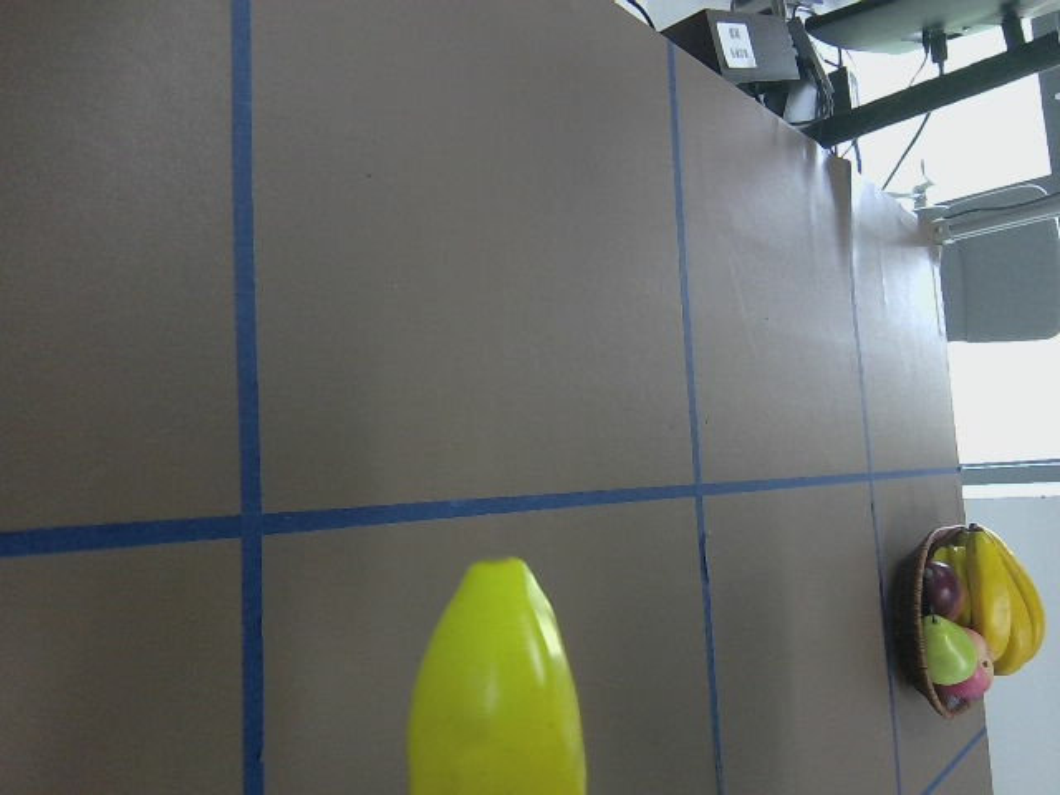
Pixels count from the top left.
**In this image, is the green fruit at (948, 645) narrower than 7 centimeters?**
yes

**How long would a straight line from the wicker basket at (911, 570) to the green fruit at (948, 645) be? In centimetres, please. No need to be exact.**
approximately 9 centimeters

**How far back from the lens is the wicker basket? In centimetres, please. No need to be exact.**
approximately 93 centimeters

